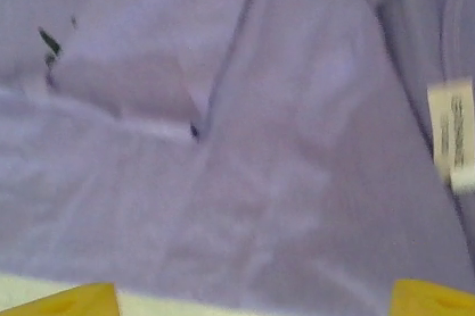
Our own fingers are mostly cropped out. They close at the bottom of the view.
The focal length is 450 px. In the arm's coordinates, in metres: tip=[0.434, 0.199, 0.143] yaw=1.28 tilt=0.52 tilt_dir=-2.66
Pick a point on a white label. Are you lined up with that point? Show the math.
White label: at (452, 135)
Where the gripper would land: (351, 186)
Offset right in the image ≈ 0.043 m
Offset up in the image ≈ 0.025 m
Image right, in the arm's axes = (cos(yaw), sin(yaw)) = (cos(1.28), sin(1.28)) = (0.287, 0.958)
Image up, in the arm's axes = (-sin(yaw), cos(yaw)) = (-0.958, 0.287)
Move = offset right × image right + offset up × image up = 0.043 × (0.287, 0.958) + 0.025 × (-0.958, 0.287) = (-0.012, 0.048) m
New position = tip + move = (0.434, 0.199) + (-0.012, 0.048) = (0.422, 0.247) m
Length of the move = √((-0.012)² + 0.048²) = 0.049 m
Lined up (within 0.02 m)? 0.049 ≥ 0.02, so no
